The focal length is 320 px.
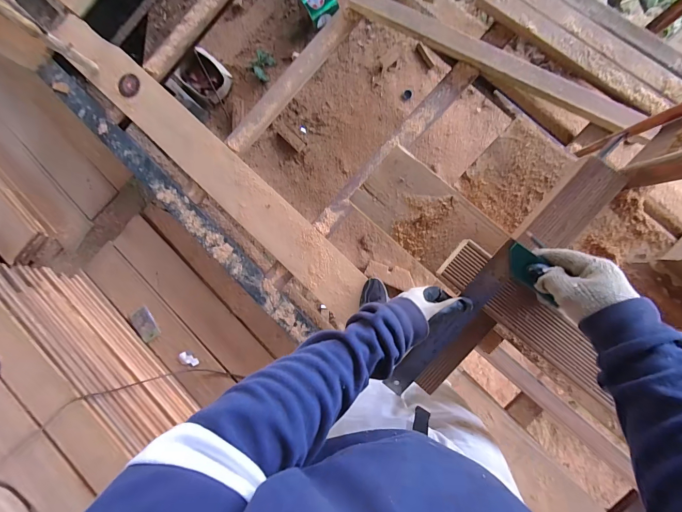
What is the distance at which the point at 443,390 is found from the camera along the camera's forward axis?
2.264ft

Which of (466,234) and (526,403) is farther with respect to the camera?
(526,403)

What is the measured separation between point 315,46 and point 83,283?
4.864 ft

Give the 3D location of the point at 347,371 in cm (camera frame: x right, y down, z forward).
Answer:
(0.8, 13.0, 36.7)

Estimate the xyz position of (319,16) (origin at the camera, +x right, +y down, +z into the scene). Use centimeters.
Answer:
(-14.8, -162.4, 219.9)

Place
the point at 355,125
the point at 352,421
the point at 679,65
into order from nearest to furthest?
the point at 352,421 → the point at 679,65 → the point at 355,125

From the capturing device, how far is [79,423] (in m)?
1.236

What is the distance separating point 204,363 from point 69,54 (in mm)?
1382

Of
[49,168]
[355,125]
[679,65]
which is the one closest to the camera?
[679,65]

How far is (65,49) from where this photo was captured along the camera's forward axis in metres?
1.294

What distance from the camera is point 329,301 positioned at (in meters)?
1.253

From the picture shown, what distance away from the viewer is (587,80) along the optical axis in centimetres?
114.8

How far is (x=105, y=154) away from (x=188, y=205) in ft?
1.841

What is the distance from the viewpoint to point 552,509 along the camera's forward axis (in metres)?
1.119

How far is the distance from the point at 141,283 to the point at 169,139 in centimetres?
67.2

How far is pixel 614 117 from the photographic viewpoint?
1.102 metres

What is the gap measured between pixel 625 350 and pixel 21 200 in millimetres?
2207

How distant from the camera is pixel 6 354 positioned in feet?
4.143

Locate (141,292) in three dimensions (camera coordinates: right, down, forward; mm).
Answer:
(-932, 172, 1540)

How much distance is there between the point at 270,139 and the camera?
2311 mm

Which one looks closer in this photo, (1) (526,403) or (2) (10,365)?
(1) (526,403)

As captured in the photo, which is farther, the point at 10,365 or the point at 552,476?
the point at 10,365

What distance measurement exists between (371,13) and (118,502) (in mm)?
1604
